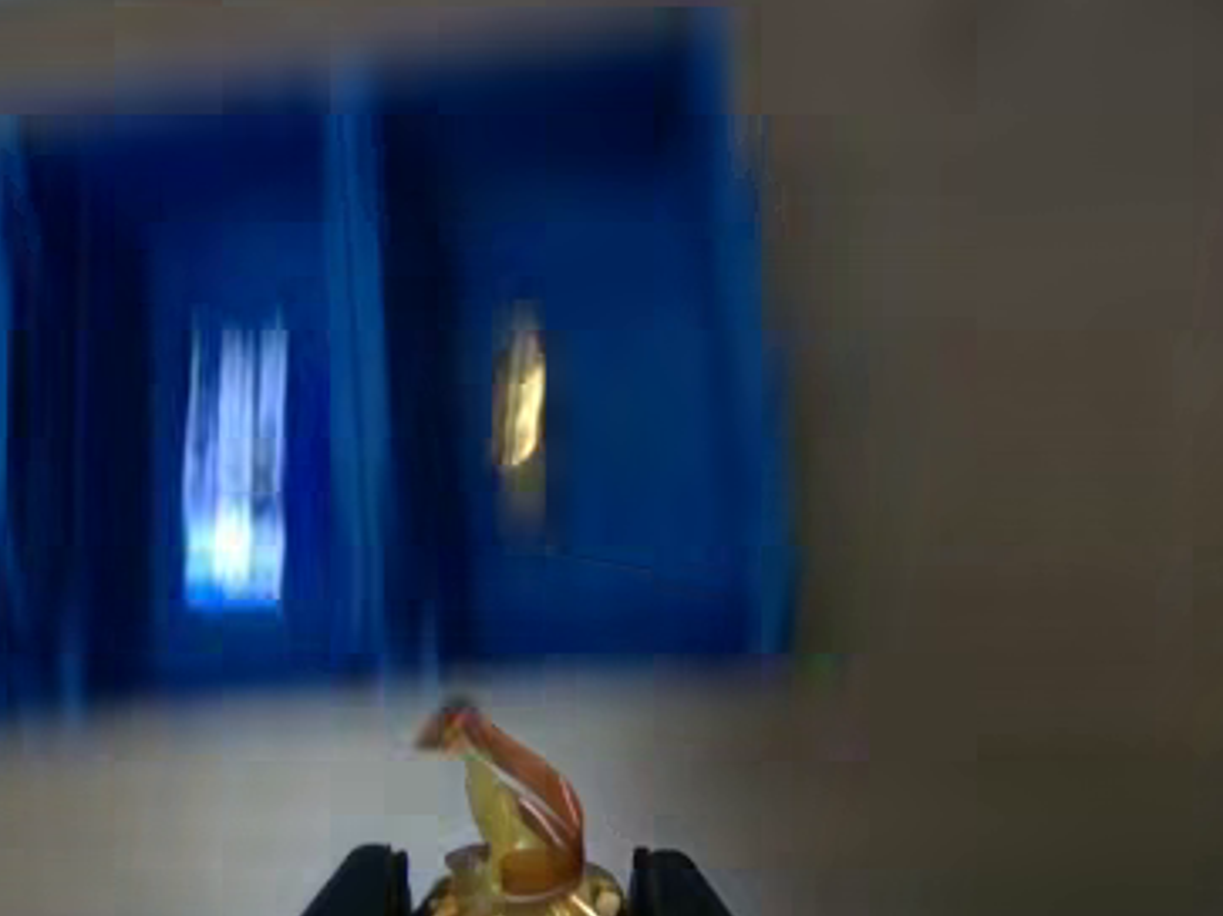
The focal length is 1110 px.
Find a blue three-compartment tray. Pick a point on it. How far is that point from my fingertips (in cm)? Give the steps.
Where the fingertips would meet: at (543, 855), depth ≈ 9.9 cm
Blue three-compartment tray: at (338, 240), depth ≈ 27.2 cm
Forward = object depth - fingertip depth = 27.2 - 9.9 = 17.3 cm
Right of the fingertips ≈ -5.0 cm
Down from the fingertips ≈ -9.9 cm
Distance = √(forward² + right² + down²) = √(17.3² + (-5.0)² + (-9.9)²) = 20.5 cm
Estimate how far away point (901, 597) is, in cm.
32.1
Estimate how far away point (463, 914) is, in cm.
8.2
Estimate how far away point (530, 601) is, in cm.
32.9
